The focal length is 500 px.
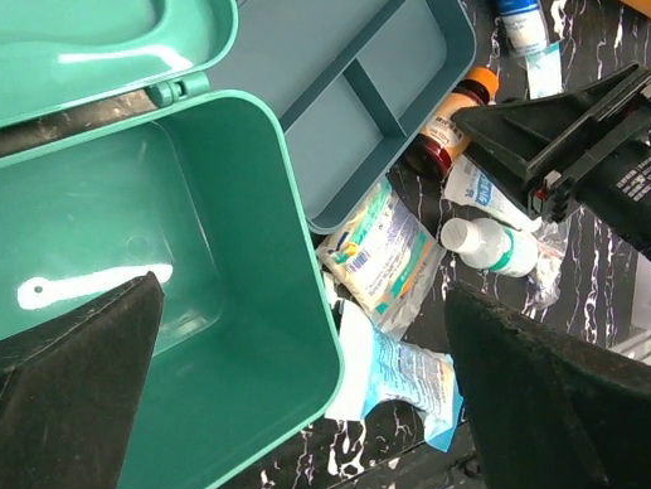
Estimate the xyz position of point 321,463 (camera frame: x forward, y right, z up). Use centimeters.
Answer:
(41.8, -0.3, -18.2)

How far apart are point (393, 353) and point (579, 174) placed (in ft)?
0.63

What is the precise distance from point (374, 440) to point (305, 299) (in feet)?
0.85

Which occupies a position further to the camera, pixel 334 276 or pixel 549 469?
pixel 334 276

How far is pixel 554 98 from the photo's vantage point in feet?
1.11

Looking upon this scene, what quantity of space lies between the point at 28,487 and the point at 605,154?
0.33m

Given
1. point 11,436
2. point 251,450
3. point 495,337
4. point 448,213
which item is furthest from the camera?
point 448,213

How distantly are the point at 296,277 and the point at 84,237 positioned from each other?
129 mm

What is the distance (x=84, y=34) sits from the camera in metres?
0.18

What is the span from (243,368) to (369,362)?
0.437ft

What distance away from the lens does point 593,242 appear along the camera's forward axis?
2.033 ft

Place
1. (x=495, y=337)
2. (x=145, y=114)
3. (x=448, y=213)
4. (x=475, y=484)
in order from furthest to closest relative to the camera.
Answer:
(x=475, y=484), (x=448, y=213), (x=145, y=114), (x=495, y=337)

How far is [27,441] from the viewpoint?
0.260 feet

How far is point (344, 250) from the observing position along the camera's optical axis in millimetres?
353

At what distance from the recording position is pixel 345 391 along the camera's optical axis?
0.38 meters

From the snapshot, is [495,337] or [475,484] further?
[475,484]

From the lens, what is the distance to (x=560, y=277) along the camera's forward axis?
587 millimetres

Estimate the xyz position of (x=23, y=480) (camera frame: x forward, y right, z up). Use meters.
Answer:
(0.078, -0.049, -0.038)

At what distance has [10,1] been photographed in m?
0.17

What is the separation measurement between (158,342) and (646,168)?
32.1 centimetres

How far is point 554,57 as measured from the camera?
1.633 feet

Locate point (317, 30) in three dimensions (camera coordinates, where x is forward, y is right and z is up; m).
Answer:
(0.337, -0.005, 0.148)

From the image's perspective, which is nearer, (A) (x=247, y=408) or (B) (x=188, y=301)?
(A) (x=247, y=408)
